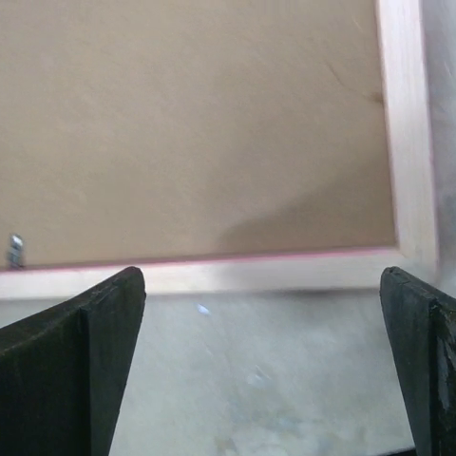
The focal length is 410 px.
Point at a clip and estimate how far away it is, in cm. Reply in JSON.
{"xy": [15, 252], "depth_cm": 23.0}
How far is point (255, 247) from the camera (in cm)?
18.2
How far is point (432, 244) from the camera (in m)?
0.159
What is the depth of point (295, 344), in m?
0.193
